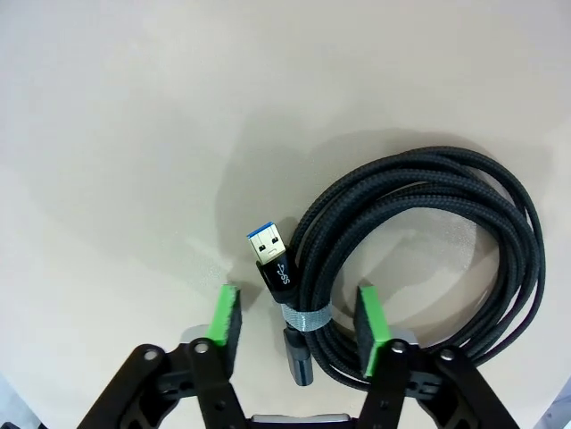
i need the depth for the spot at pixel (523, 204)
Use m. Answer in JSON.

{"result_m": 0.117}

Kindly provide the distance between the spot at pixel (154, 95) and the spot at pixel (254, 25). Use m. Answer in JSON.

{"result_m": 0.049}

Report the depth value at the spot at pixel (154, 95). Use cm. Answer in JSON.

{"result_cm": 11.9}

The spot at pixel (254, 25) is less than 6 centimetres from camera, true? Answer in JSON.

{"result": false}

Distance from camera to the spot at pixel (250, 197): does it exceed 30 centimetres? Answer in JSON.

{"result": false}

